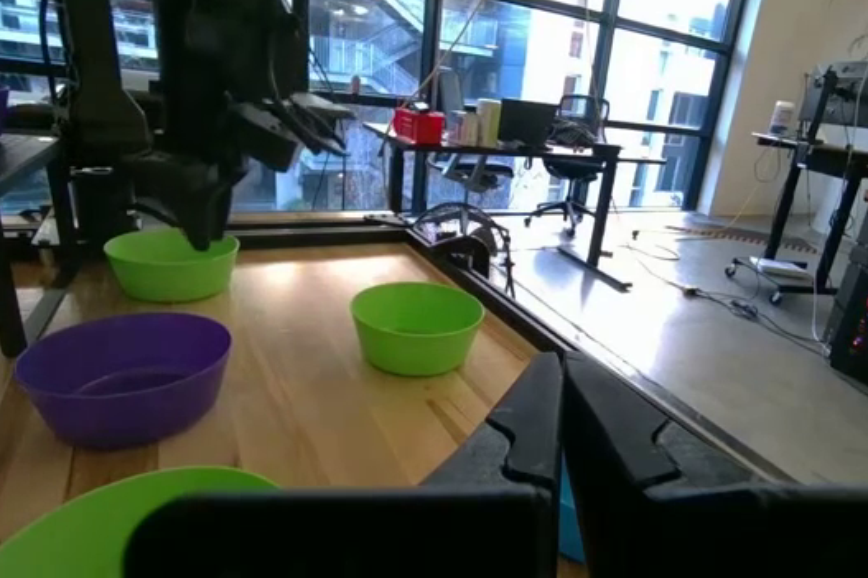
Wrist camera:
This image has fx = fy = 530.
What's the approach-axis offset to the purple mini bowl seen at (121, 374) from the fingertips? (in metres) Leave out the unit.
0.244
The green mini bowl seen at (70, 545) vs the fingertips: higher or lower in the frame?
lower
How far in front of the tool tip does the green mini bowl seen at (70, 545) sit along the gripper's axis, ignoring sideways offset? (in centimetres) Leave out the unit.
7.6
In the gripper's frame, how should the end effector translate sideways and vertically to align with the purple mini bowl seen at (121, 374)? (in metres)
0.301 to the left, 0.144 down
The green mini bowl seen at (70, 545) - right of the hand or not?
no
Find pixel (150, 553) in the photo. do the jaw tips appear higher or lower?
higher
